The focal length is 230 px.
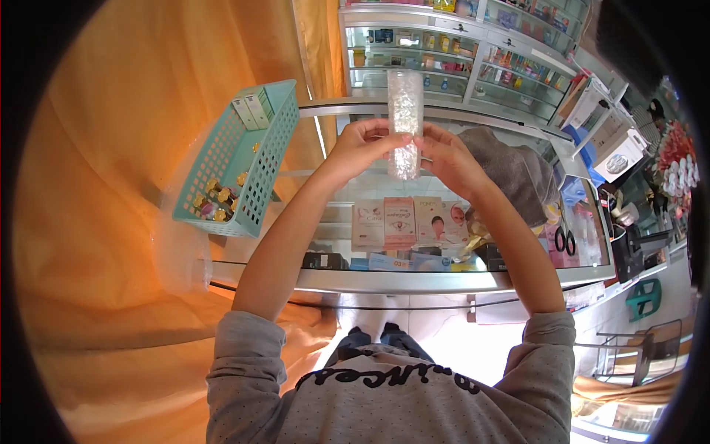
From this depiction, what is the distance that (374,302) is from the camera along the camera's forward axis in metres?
1.258

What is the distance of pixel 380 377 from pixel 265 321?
0.522 feet

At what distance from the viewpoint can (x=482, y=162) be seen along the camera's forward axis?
0.300 meters

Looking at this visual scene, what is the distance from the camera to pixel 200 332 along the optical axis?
10.92 inches

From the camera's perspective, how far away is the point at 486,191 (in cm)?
25.2

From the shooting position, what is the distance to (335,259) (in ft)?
1.321

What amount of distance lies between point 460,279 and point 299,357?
0.625 meters

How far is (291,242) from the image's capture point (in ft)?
0.837

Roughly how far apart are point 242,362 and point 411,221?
44.0 cm

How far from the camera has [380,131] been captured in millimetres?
302

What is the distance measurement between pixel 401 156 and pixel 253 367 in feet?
0.987

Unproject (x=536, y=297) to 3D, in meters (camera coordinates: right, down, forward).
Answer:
(0.242, 0.079, 0.233)

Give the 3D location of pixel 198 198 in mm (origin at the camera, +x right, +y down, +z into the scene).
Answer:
(-256, -65, 290)

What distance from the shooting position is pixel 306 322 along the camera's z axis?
967 mm

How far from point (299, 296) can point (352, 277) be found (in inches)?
20.92

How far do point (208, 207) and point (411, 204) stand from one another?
430 mm

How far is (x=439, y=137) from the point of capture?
28.1 cm

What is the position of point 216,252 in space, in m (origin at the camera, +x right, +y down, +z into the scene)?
(-0.393, 0.032, 0.531)
